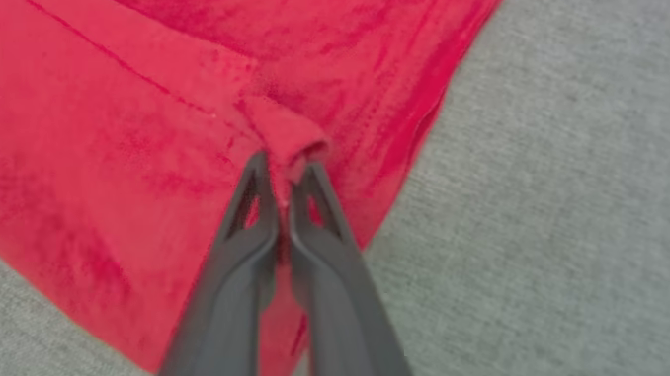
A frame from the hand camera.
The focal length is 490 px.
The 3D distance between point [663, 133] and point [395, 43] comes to 8.1 cm.
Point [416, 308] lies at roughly 13.7 cm from the camera.
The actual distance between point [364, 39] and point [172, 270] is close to 8.6 cm.
